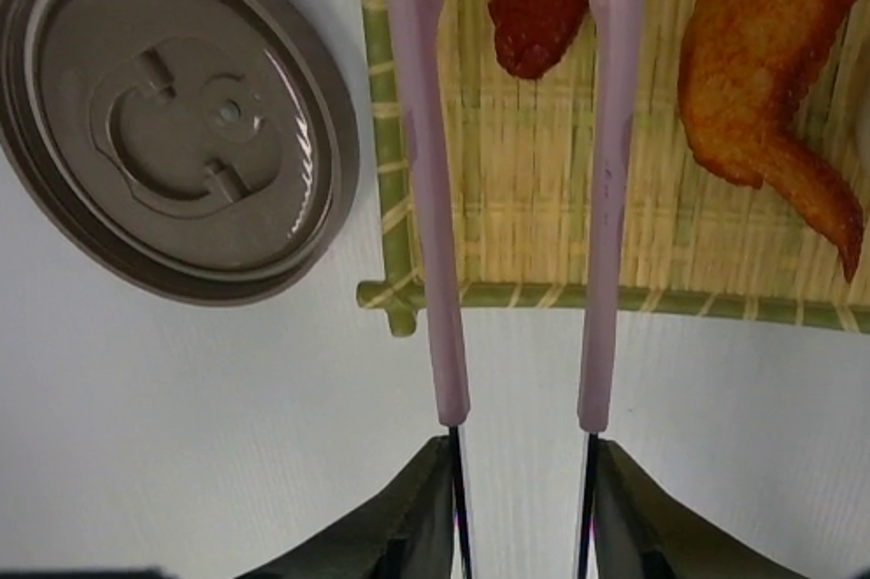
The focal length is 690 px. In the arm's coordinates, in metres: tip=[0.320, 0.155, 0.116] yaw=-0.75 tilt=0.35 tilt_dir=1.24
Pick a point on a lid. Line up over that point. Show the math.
Lid: at (171, 109)
Going straight down, the gripper lands at: (568, 270)
Offset right in the picture ≈ -0.132 m
Offset up in the picture ≈ 0.049 m
Picture right, in the arm's axes = (cos(yaw), sin(yaw)) = (cos(-0.75), sin(-0.75)) = (0.732, -0.682)
Picture up, in the arm's axes = (-sin(yaw), cos(yaw)) = (0.682, 0.732)
Move = offset right · picture right + offset up · picture up = -0.132 · (0.732, -0.682) + 0.049 · (0.682, 0.732) = (-0.063, 0.126) m
Goal = tip + move = (0.320, 0.155) + (-0.063, 0.126) = (0.257, 0.281) m
Length of the move = √((-0.063)² + 0.126²) = 0.141 m
Lined up before moving (within 0.02 m)? 0.141 ≥ 0.02, so no
